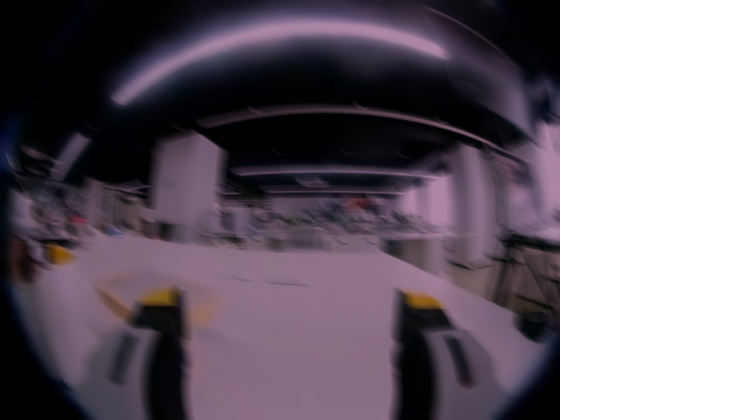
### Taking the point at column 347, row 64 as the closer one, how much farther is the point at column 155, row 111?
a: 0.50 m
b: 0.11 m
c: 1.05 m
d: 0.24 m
a: 0.50 m

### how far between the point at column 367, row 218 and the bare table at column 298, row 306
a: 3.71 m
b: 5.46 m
b: 5.46 m

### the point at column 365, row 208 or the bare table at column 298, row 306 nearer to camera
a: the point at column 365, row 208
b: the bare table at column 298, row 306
b: the bare table at column 298, row 306

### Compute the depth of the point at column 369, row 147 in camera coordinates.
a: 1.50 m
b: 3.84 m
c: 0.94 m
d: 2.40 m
b: 3.84 m

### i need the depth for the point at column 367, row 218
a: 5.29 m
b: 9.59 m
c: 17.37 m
a: 5.29 m

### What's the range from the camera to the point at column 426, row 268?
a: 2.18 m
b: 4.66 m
a: 2.18 m

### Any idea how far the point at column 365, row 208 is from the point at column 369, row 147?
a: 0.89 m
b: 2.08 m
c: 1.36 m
b: 2.08 m

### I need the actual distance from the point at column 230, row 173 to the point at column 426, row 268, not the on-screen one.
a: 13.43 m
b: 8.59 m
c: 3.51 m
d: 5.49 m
d: 5.49 m

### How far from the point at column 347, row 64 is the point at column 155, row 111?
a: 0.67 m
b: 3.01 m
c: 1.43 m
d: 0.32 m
b: 3.01 m

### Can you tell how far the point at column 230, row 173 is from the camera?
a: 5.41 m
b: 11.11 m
a: 5.41 m

